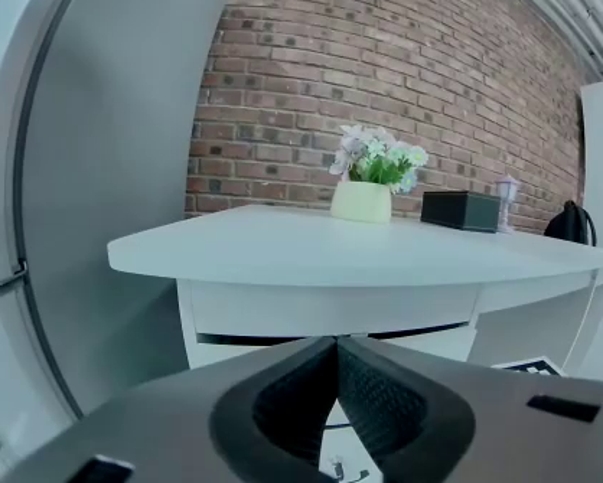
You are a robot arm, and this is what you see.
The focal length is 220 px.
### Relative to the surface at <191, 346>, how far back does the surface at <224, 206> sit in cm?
51.3 centimetres

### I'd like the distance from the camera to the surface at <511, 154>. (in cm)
72.5 centimetres

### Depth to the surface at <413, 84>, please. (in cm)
64.6 centimetres

